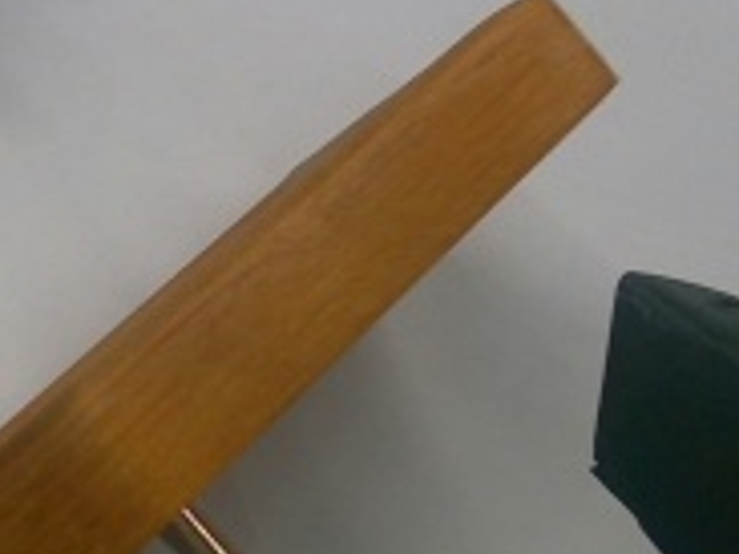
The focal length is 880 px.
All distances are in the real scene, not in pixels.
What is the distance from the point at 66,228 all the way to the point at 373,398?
9.9cm

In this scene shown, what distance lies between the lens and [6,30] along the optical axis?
274mm

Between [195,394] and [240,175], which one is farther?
[240,175]

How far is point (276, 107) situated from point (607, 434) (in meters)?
0.189

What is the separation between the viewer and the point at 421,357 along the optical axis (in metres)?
0.238

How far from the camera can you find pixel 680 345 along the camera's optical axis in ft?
0.293

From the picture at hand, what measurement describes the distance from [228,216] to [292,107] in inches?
1.70

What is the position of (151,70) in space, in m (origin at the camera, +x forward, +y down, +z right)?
(0.271, -0.066, -0.069)

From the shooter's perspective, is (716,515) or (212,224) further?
(212,224)

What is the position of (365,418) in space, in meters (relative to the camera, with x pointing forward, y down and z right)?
(0.229, 0.036, -0.002)

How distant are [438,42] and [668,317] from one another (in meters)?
0.210

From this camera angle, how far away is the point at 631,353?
0.317 feet

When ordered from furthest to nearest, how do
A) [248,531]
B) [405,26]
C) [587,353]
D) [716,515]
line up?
[405,26]
[587,353]
[248,531]
[716,515]

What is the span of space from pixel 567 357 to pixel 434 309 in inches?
1.40

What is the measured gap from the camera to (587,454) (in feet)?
0.757

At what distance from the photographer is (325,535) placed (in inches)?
8.44

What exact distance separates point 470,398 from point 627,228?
0.069 meters

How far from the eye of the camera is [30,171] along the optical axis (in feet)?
0.822

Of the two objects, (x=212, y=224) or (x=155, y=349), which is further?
(x=212, y=224)

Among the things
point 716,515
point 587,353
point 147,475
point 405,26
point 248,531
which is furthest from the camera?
point 405,26

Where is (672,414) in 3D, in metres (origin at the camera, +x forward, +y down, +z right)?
(0.091, 0.013, 0.028)

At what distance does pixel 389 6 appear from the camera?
29.1 cm

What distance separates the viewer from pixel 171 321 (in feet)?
0.314
